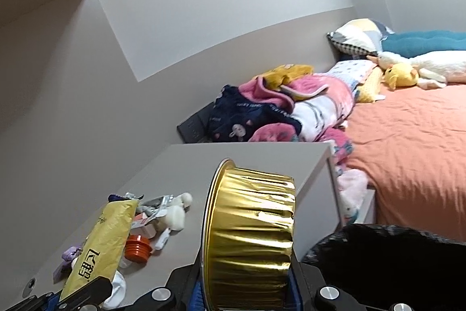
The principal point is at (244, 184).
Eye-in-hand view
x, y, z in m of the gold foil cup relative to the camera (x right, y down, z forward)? (0.001, 0.014, 0.097)
